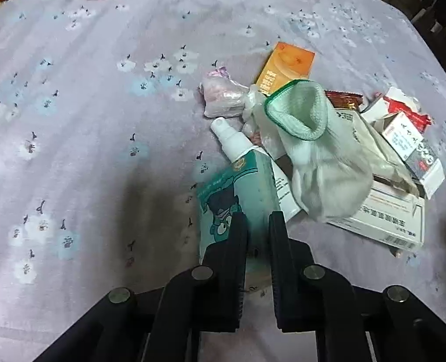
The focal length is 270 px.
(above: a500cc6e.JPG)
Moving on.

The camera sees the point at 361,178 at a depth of 15.6 cm.
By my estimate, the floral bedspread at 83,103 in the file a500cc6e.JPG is 22.3 cm from the camera.
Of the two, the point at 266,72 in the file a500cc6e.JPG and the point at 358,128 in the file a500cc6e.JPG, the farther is the point at 266,72 in the file a500cc6e.JPG.
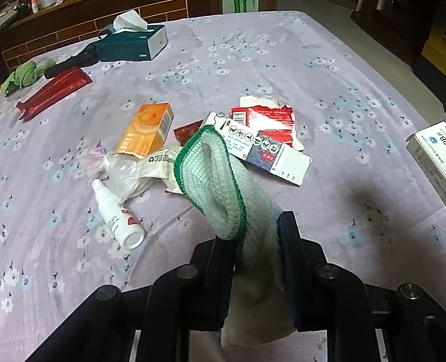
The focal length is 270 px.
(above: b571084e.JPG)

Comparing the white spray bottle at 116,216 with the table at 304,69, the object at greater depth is the table.
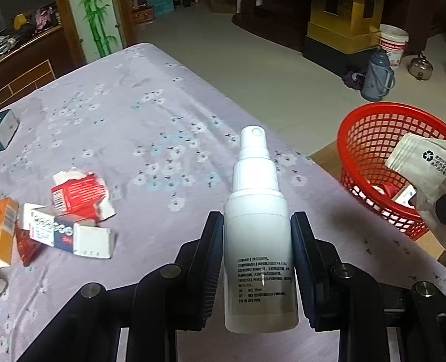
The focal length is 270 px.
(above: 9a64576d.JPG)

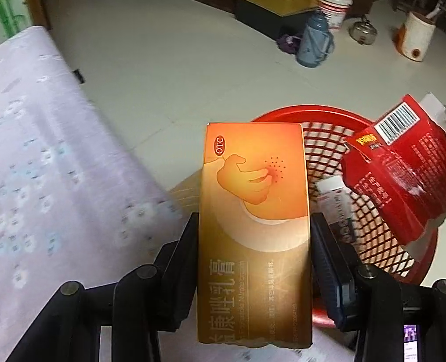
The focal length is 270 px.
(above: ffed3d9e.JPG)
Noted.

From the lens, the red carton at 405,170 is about 14.0 cm away.
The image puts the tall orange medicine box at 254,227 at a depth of 10.7 cm.
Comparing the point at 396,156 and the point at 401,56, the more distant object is the point at 401,56.
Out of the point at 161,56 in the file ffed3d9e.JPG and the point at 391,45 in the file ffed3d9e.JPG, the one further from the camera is the point at 391,45 in the file ffed3d9e.JPG.
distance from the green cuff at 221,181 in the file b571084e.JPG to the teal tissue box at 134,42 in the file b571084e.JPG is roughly 50.9 cm
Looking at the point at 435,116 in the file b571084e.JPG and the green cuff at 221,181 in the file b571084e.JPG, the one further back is the point at 435,116 in the file b571084e.JPG.
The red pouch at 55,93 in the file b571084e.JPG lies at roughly 45.3 cm from the camera.
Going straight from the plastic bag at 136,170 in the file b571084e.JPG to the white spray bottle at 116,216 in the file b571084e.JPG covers 5.3 cm.
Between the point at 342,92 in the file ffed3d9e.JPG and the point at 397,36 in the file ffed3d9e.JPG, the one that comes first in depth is the point at 342,92 in the file ffed3d9e.JPG.
